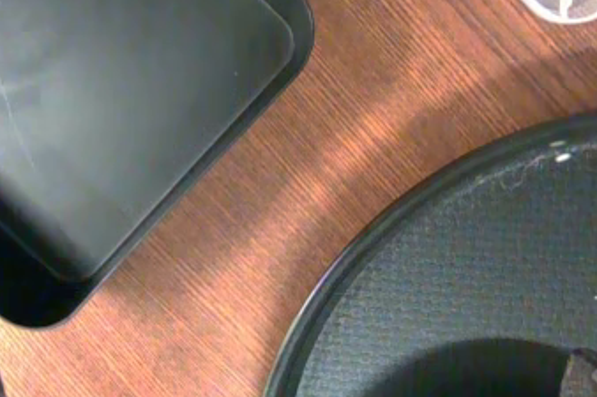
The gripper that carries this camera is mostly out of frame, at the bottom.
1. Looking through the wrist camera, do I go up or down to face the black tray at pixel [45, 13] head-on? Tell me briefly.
Up, in the camera frame.
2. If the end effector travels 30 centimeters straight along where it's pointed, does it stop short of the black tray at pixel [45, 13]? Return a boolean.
false
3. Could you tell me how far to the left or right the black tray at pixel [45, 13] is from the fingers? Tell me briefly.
About 11.5 centimeters left.
